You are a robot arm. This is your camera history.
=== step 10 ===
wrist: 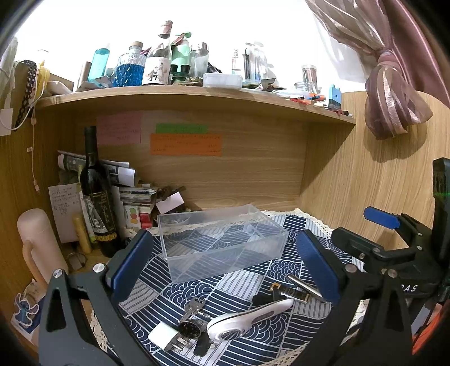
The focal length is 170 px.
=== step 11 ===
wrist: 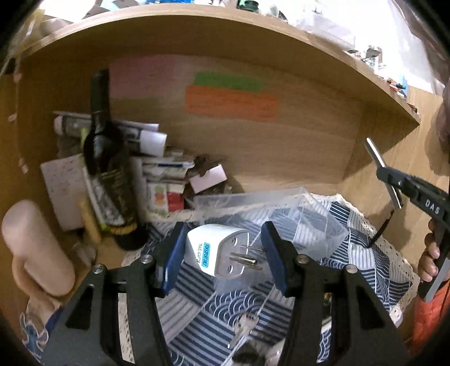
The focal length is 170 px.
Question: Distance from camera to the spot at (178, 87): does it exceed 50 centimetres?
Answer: No.

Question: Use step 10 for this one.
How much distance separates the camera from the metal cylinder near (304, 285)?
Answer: 26 centimetres.

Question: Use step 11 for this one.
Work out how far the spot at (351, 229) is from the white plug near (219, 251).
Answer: 45 centimetres.

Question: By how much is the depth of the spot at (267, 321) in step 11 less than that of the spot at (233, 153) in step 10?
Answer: 34 centimetres.

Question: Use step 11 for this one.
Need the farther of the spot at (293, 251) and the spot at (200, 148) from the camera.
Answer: The spot at (200, 148).

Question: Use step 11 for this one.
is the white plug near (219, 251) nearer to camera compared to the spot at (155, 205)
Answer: Yes.

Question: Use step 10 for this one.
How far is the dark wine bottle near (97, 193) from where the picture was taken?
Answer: 27 centimetres.

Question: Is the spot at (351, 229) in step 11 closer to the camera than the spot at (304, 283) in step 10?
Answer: No.

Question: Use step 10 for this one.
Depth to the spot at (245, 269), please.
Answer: 33 centimetres.

